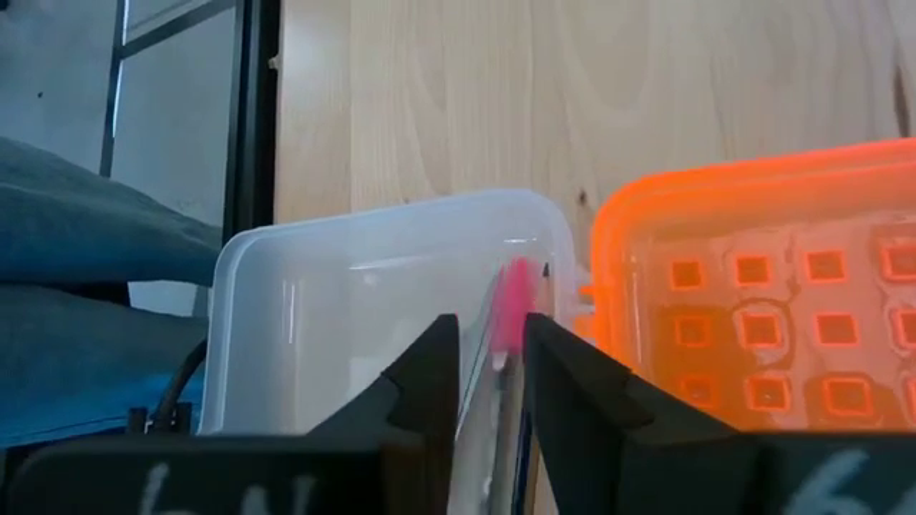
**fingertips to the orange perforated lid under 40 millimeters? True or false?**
False.

